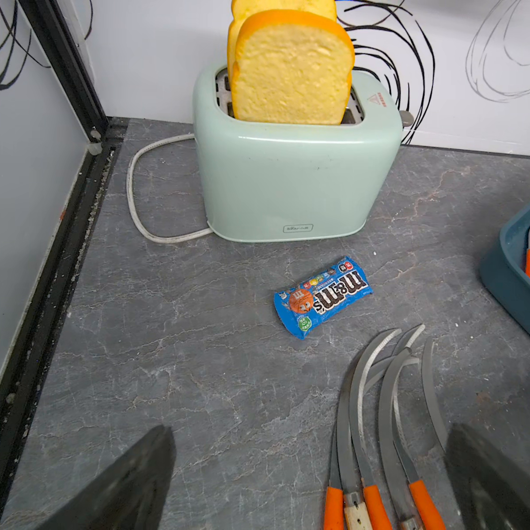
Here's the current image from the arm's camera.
Q: When swapping the orange handle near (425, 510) and the toaster, which object travels toward the left of the frame: the orange handle or the toaster?
A: the orange handle
Q: Cropping away the half of the image without the orange handle, which half would be kept, left or right?
A: right
